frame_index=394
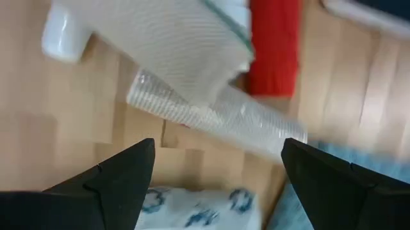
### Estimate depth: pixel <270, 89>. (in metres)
~0.194 m

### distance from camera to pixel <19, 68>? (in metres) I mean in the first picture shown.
~0.162 m

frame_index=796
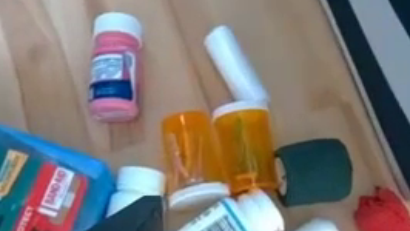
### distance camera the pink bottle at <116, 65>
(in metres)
~0.396 m

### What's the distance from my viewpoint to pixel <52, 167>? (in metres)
~0.360 m

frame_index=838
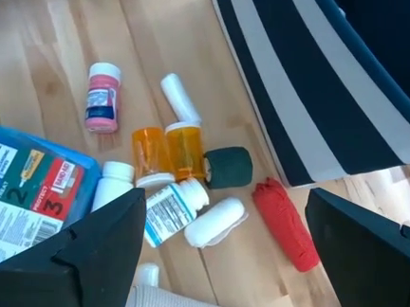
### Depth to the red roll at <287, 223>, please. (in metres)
~0.376 m

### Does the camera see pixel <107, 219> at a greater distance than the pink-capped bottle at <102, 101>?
no

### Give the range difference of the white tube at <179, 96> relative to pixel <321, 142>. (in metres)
~0.110 m

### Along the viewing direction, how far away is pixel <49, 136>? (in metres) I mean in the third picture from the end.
~0.174 m

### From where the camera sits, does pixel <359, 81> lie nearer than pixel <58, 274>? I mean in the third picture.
no

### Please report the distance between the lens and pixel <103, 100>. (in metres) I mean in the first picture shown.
~0.180 m

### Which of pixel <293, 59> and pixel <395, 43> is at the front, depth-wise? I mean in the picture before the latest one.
pixel <395, 43>

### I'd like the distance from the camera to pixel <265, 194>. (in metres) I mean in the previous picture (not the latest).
~0.372 m

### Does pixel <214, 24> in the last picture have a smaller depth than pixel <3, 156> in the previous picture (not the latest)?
no

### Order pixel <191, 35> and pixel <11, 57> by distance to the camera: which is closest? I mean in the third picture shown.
pixel <11, 57>

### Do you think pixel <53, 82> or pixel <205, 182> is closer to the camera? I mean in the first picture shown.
pixel <53, 82>

